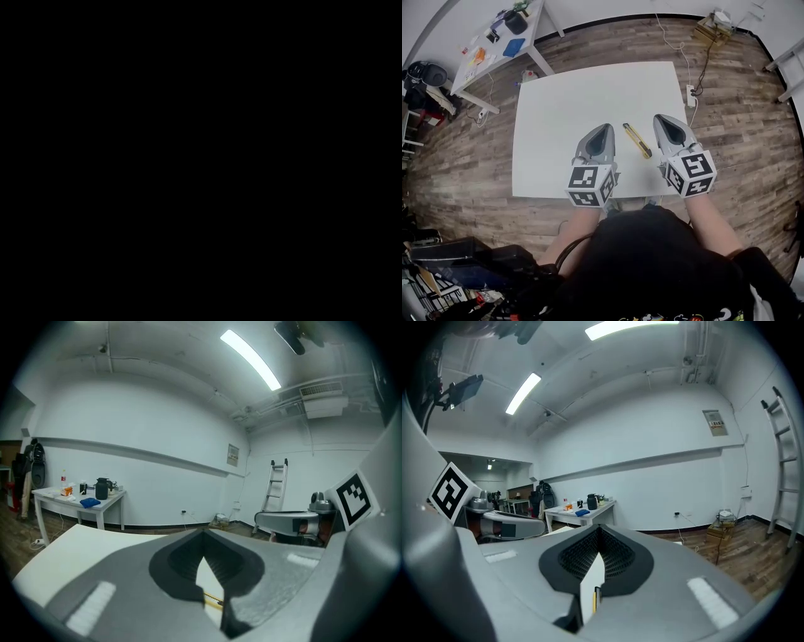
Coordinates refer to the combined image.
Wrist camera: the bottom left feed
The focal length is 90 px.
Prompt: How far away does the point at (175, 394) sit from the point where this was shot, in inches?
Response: 58.5 in

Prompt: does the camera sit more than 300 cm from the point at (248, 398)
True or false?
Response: False

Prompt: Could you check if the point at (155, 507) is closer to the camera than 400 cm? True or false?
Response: True

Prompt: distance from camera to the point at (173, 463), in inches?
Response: 67.5 in

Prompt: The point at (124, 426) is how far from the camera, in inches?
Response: 46.0 in

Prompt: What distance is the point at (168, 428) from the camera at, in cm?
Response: 152.4 cm

